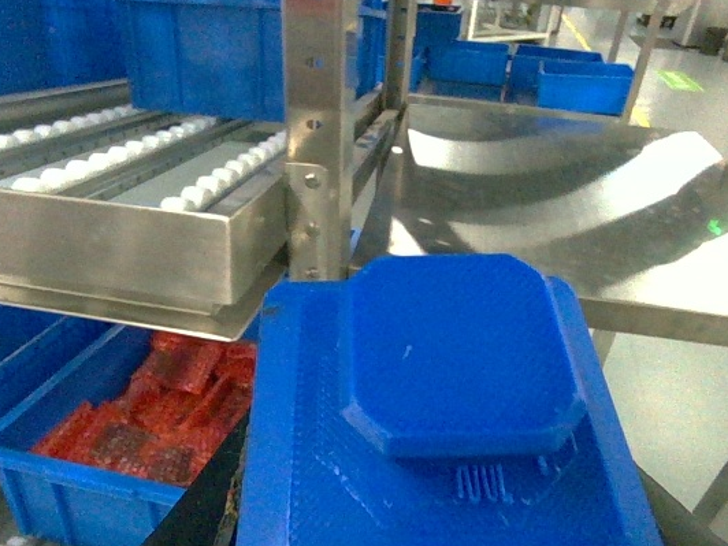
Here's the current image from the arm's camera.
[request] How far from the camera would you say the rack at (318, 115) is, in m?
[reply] 0.457 m
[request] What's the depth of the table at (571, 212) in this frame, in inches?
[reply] 28.3 in
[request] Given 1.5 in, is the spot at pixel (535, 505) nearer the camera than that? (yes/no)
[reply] no
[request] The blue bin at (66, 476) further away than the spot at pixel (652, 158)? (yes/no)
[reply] no
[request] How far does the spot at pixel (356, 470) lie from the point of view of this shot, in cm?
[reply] 6.1 cm
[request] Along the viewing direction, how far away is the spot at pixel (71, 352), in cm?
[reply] 100.0 cm
